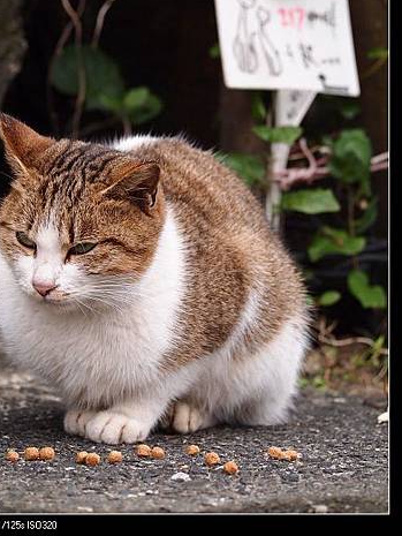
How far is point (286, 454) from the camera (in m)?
3.289
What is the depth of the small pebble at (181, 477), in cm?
300.0
